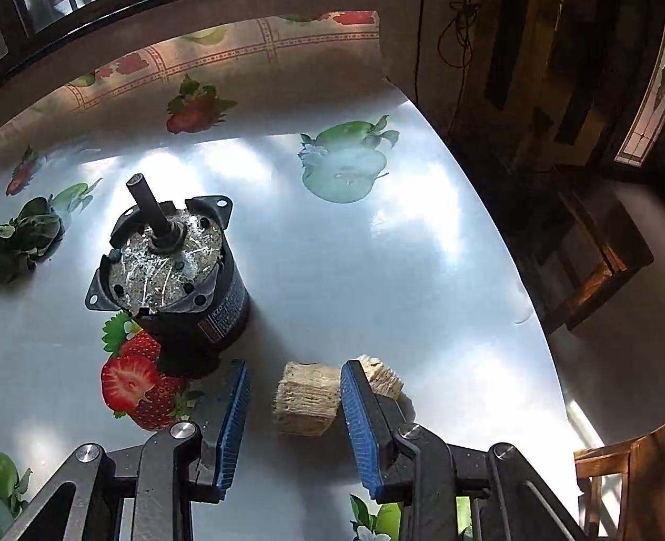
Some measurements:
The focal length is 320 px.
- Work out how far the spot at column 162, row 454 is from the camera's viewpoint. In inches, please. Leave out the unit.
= 2.3
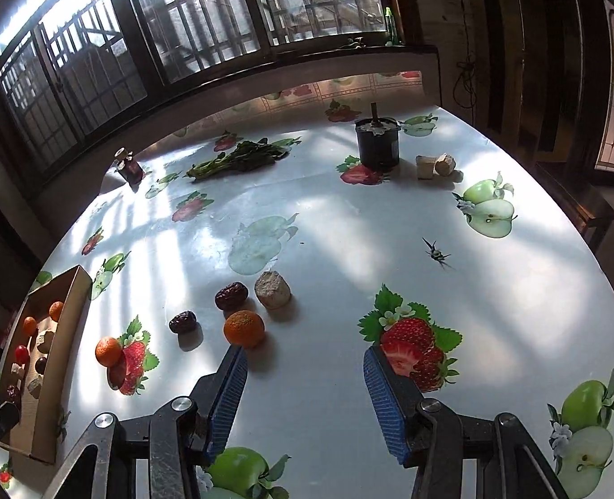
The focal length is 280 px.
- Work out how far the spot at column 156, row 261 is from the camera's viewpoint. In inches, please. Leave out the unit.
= 12.9
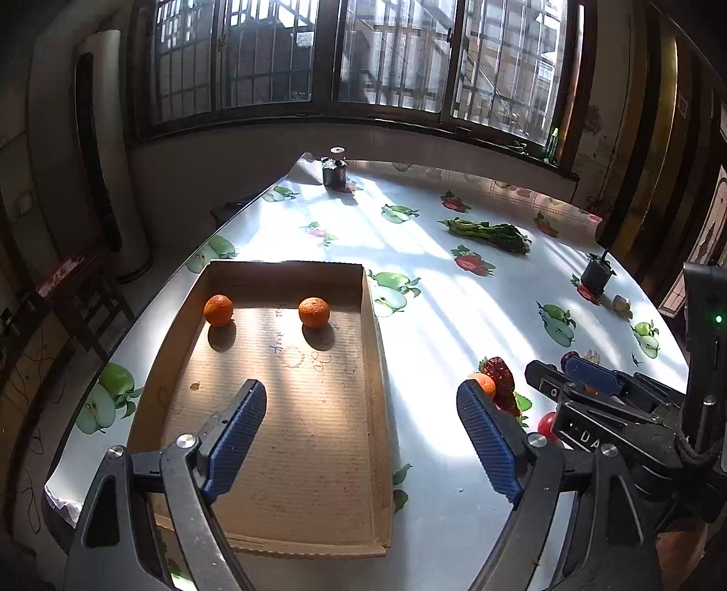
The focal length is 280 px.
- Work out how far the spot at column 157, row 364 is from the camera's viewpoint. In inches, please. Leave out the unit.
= 8.1
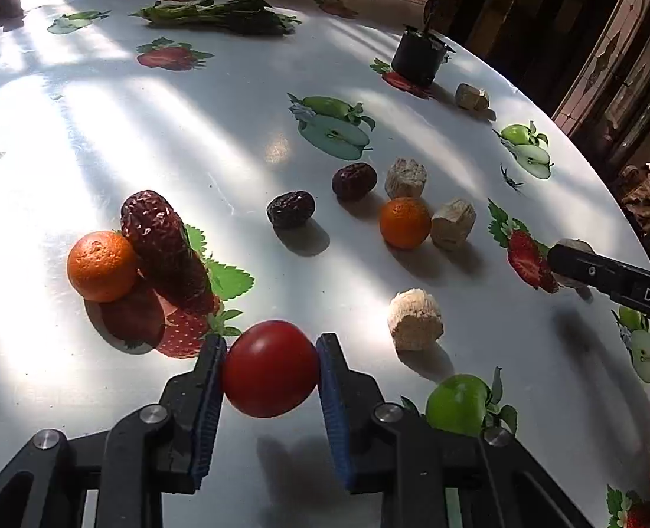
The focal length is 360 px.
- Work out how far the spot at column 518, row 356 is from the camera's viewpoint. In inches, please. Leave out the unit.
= 7.9
